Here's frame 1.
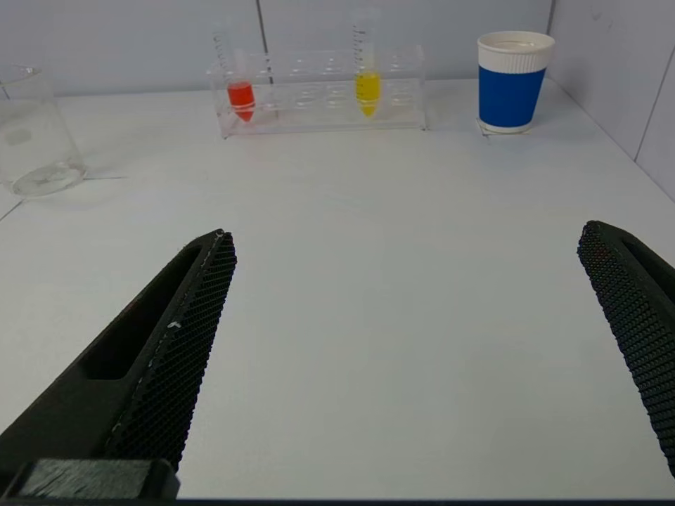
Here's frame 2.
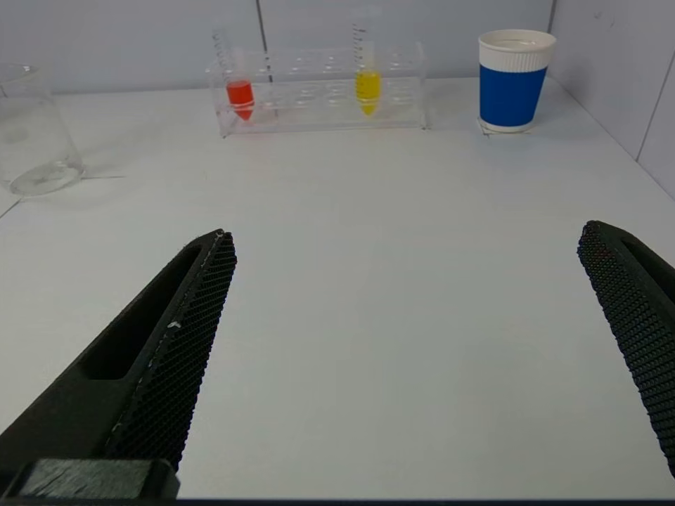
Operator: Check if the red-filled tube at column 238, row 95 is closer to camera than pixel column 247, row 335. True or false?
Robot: False
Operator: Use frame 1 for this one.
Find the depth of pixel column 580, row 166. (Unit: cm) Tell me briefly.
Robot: It's 42.5 cm away.
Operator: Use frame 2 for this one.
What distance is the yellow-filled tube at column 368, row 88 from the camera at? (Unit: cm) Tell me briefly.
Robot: Maybe 50.7 cm.
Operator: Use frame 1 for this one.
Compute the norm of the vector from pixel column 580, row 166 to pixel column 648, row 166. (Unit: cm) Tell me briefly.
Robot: They're about 5.9 cm apart.
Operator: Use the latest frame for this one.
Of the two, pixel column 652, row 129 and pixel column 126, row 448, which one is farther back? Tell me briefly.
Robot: It's pixel column 652, row 129.
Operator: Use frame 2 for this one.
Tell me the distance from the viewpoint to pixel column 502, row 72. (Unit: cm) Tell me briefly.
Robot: The camera is 45.1 cm from pixel column 502, row 72.
